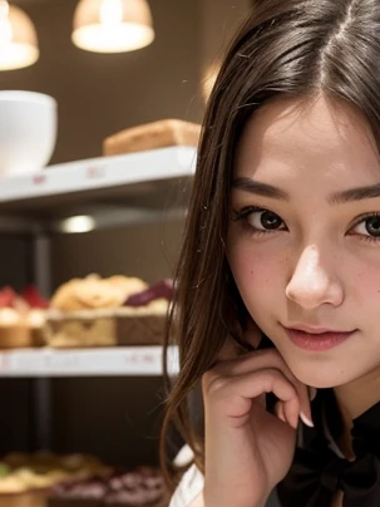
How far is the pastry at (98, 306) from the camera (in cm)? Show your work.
Opposite edges: (57, 289), (144, 289)
Actual size ≈ 21.9 cm
Apparent size = 144 - 57 = 87 px
Focal length ≈ 1160 px
Depth = focal length · actual size / apparent size = 1160 · 21.9 / 87 = 292.0 cm
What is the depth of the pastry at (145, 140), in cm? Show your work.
Opposite edges: (103, 141), (201, 131)
Actual size ≈ 22.7 cm
Apparent size = √((201 - 103)² + (141 - 131)²) = 99 px
Depth = focal length · actual size / apparent size = 1160 · 22.7 / 99 = 266.0 cm
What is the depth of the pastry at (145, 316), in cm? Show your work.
Opposite edges: (160, 279), (160, 344)
Actual size ≈ 15.4 cm
Apparent size = 344 - 279 = 65 px
Depth = focal length · actual size / apparent size = 1160 · 15.4 / 65 = 274.8 cm
